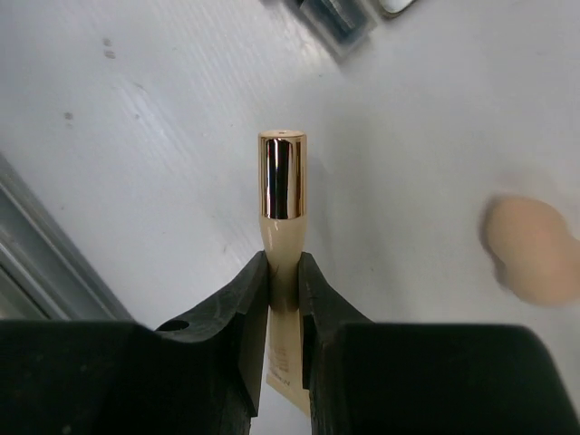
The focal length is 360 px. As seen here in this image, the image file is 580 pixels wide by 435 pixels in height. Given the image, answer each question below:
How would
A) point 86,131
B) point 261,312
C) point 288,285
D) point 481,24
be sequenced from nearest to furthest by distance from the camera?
point 261,312, point 288,285, point 481,24, point 86,131

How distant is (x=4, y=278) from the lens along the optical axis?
0.214 m

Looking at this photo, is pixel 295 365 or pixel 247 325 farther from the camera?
pixel 295 365

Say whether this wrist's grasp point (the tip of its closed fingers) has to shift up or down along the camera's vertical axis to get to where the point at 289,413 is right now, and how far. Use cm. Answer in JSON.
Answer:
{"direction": "down", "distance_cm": 11.6}

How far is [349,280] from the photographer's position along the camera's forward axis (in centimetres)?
20.2

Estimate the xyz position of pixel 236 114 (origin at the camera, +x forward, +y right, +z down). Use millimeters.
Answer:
(174, -30, -49)

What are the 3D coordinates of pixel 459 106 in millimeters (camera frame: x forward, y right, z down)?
(168, 77, -52)

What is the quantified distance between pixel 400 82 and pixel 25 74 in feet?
0.594

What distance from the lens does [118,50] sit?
16.6 cm

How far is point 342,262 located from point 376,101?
0.284 ft

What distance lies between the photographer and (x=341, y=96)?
0.554 feet

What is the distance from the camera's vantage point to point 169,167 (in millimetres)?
184

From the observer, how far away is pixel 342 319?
80 mm

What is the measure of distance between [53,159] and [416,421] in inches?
8.46

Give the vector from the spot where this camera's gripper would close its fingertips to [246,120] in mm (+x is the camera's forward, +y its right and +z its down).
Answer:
(25, -19, -65)

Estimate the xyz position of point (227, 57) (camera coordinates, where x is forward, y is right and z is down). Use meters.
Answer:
(0.165, -0.033, -0.073)

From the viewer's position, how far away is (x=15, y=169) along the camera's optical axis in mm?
189

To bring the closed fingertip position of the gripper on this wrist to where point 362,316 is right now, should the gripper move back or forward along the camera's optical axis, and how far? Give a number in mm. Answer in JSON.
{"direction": "back", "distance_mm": 66}

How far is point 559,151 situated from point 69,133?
0.247m

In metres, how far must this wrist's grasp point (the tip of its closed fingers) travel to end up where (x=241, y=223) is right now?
0.052

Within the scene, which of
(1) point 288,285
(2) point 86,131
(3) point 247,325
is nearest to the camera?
(3) point 247,325

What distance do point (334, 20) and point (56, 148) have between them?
15.3 centimetres

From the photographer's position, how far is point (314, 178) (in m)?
0.183

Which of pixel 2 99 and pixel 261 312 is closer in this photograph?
pixel 261 312

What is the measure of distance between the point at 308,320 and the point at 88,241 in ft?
0.566

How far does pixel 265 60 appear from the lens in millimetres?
165
